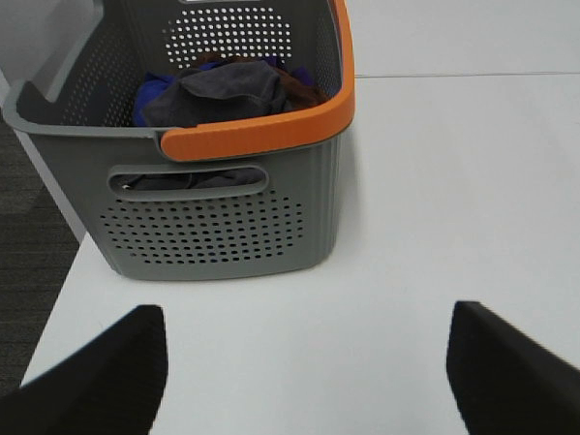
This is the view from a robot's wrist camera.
Does the grey basket seen at <272, 225> lie closer than 70 cm to the tips of the claw?

yes

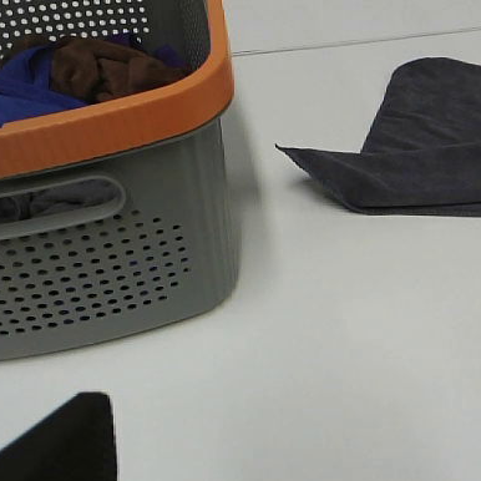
Does the grey basket seen at <143, 261> lie closer than 14 cm to the tips of the claw?

no

